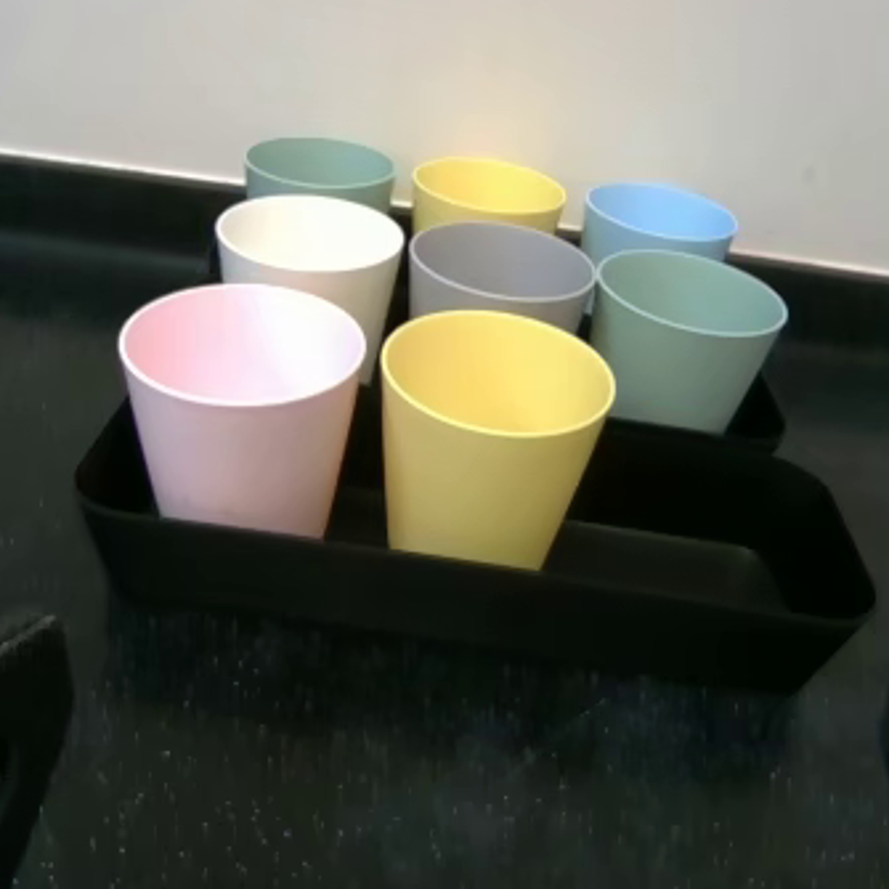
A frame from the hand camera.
Would a block dropped immediately to the image-right of the pink cup at [242, 354] crowd the space between the pink cup at [242, 354] and the grey cup at [489, 266]?
Options: yes | no
yes
Would the pink cup at [242, 354] have to move leftward in the picture to reach its centre?
Options: no | yes
no
